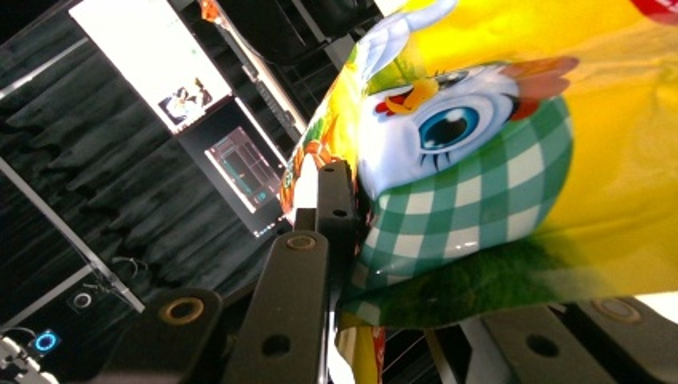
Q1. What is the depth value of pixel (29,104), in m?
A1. 2.115 m or so.

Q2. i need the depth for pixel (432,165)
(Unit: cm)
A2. It's about 7.3 cm away.

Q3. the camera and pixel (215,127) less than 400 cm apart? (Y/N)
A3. Y

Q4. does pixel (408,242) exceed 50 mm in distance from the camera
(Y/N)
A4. Y

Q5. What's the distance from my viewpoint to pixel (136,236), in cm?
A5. Roughly 231.1 cm.

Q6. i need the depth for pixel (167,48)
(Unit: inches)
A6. Estimated at 65.2 in.

